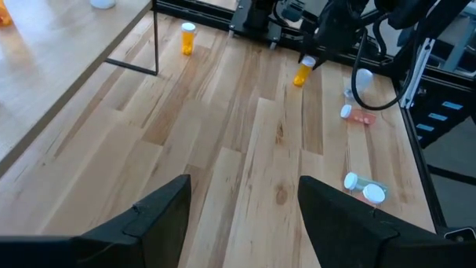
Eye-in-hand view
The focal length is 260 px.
How far to the left or right of where the gripper is pointing is the orange bottle @ 2,16?
a) 26.5 cm to the left b) 26.5 cm to the right
a
If the end effector should aim straight at the white cap @ 374,193, what in-plane move is needed?
a) 19.0 cm to the left, 12.6 cm down b) 19.0 cm to the left, 12.6 cm up c) 19.0 cm to the right, 12.6 cm down d) 19.0 cm to the right, 12.6 cm up
c
How far ahead of your fingertips is the orange bottle @ 2,16, counting only the way the gripper faces?
a) 5.8 cm b) 22.0 cm c) 11.3 cm
b
In the wrist cam view, is the orange bottle @ 2,16 up or down from where the gripper points, and by how much?
a) 9.3 cm up b) 9.3 cm down
a
Suppose you drive the end effector forward by 28 cm. Would you still come up short of the white cap @ 374,193?
a) No b) Yes
a
